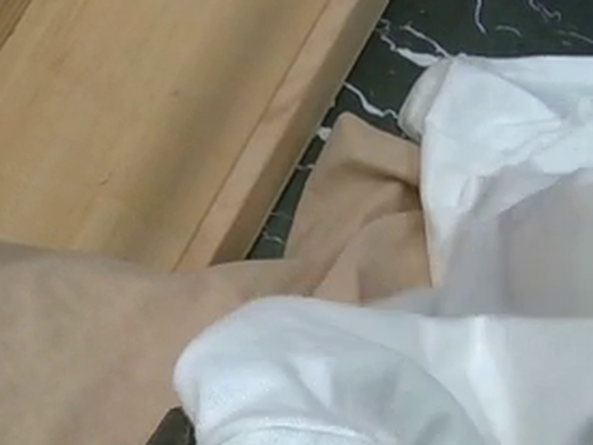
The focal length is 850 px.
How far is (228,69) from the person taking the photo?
0.553 metres

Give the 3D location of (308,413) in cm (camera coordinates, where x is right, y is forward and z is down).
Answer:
(0.2, 11.8, 2.7)

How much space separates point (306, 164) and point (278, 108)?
0.175ft

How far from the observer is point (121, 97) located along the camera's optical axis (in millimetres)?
554

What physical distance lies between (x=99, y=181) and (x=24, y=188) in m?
0.051

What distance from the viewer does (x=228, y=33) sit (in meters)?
0.562

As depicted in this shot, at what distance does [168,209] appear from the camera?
52.3 centimetres

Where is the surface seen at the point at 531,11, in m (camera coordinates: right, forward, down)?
(0.143, 0.551, -0.127)

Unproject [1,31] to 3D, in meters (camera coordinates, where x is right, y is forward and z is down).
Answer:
(-0.200, 0.571, -0.129)

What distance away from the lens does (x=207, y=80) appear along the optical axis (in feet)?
1.811

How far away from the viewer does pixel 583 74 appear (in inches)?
20.73

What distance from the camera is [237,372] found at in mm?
123

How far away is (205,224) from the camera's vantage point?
1.532ft

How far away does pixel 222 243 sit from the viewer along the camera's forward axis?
46.4 centimetres

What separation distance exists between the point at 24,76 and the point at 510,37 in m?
0.313
